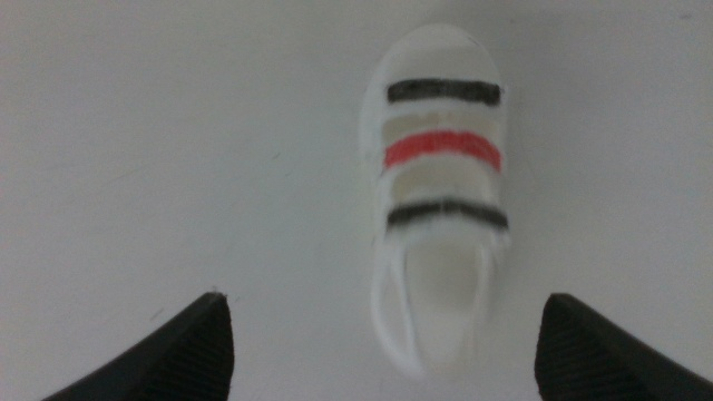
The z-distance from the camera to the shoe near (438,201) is 165 mm.
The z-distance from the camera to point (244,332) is 207 mm.
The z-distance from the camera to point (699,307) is 207 mm.
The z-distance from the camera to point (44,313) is 207 mm.
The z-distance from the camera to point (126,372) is 81 mm.
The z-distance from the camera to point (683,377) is 82 mm.
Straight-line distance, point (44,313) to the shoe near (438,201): 166 mm.
